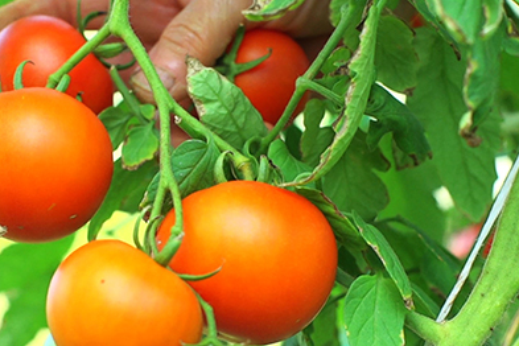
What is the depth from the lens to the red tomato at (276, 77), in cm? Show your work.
Edges: (291, 37), (252, 105)
Real span across the view ≈ 6.1 cm
Span in pixels = √((291 − 252)² + (105 − 37)²) = 78 px
Focal length ≈ 760 px
Depth = focal length × real span / span in pixels = 760 × 6.1 / 78 = 59.4 cm
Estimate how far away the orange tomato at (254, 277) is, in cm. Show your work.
Edges: (169, 263), (337, 263)
Real span across the view ≈ 8.1 cm
Span in pixels = 337 − 169 = 168 px
Depth = focal length × real span / span in pixels = 760 × 8.1 / 168 = 36.6 cm
